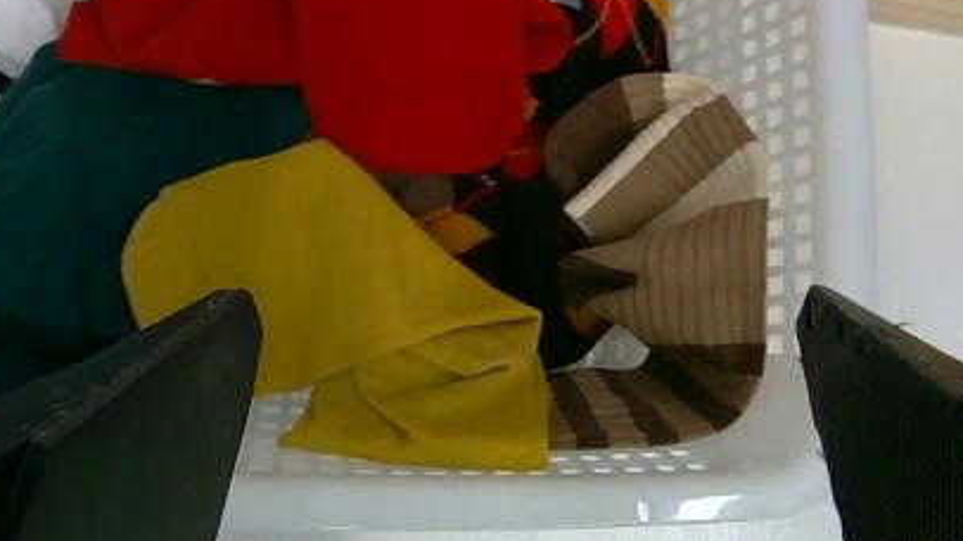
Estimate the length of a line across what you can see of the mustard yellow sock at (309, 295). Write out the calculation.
True size: about 14.4 cm
Endpoints: (175, 185), (521, 469)
Apparent size = sqrt((521 - 175)^2 + (469 - 185)^2) = 448 px
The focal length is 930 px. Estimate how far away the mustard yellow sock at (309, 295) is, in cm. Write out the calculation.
Distance from the camera = focal length * true size / apparent size = 930 * 14.4 / 448 = 29.9 cm
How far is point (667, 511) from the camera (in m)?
0.276
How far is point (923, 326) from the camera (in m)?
0.421
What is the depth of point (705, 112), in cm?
35.2
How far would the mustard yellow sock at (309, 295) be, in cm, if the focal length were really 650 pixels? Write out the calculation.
Distance from the camera = focal length * true size / apparent size = 650 * 14.4 / 448 = 20.9 cm
